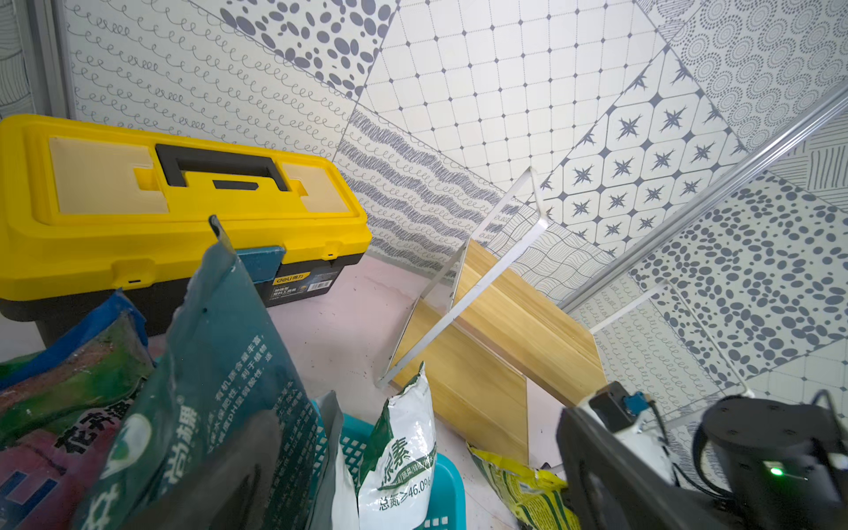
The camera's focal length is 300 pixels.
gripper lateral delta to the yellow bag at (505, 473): 11.8cm right
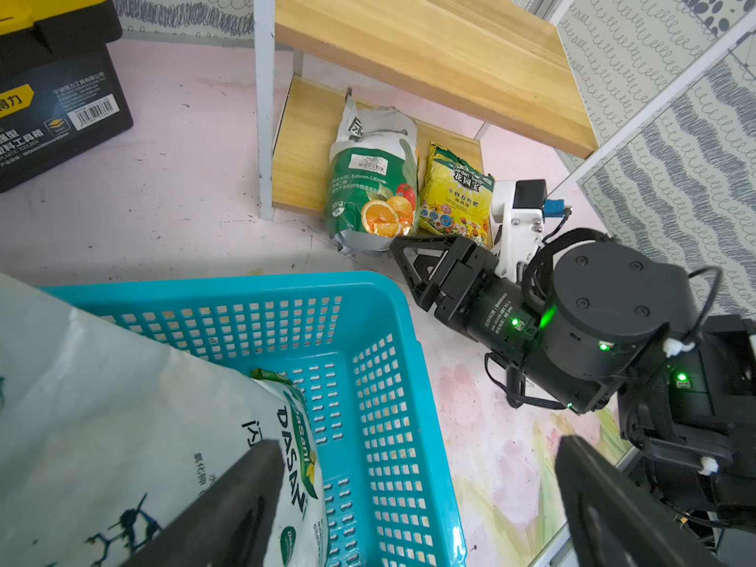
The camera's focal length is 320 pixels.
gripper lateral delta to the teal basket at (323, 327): 9.0cm left
